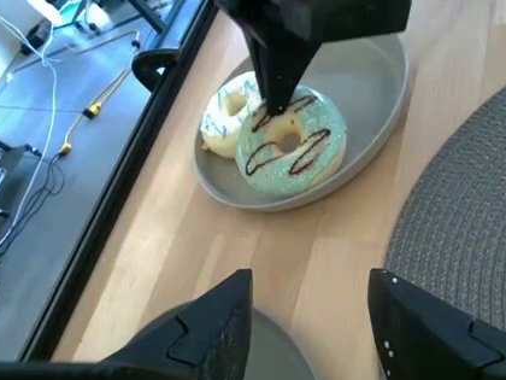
Query: what in-plane offset gets the end effector aligned with the donut at column 292, row 144 in the wrist cam view
Result: 0.1 centimetres to the left; 1.1 centimetres up
Query: Along the gripper's pointing direction, how far is the fingertip plane from the donut at column 292, row 144?
Result: 19.1 centimetres
